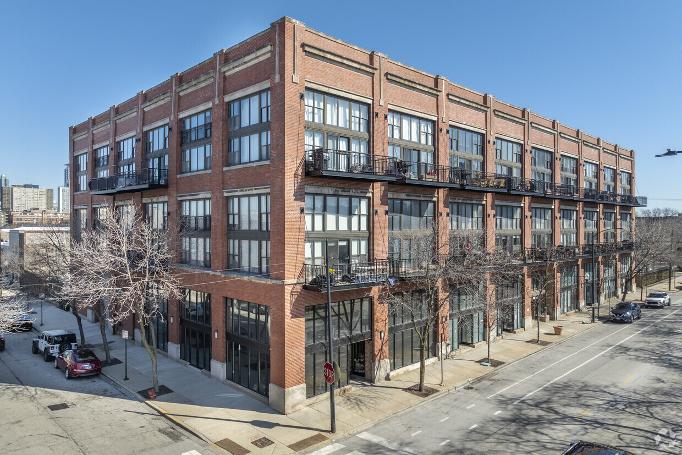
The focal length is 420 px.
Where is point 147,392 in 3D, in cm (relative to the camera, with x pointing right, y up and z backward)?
(-993, -842, -2166)

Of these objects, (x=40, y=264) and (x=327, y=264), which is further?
(x=40, y=264)

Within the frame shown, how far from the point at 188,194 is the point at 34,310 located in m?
30.0

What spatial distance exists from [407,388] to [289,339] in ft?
23.3

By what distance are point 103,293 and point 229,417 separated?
11.2 meters

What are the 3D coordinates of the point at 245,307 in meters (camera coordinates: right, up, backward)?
(-4.98, -4.17, -22.09)

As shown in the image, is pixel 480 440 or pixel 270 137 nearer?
pixel 480 440

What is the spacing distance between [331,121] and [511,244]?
20.2 metres

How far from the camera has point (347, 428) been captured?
1720cm

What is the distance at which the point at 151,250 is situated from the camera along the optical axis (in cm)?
2667

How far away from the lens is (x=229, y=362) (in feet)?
75.6

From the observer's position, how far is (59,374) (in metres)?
24.5

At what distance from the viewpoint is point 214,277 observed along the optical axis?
952 inches

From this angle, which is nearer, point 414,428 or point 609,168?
point 414,428

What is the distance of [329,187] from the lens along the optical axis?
2111 cm

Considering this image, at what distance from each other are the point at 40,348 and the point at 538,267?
38.2 meters

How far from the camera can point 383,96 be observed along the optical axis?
23750mm

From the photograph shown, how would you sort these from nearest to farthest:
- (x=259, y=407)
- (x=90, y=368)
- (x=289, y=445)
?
(x=289, y=445), (x=259, y=407), (x=90, y=368)

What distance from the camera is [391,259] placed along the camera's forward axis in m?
23.1

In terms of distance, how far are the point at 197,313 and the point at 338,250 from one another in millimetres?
10407

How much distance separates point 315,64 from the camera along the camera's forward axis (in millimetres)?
20812

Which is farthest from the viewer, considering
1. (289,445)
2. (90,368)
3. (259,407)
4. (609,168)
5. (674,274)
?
(674,274)

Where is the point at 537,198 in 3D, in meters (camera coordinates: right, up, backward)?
(17.29, 2.51, -37.19)
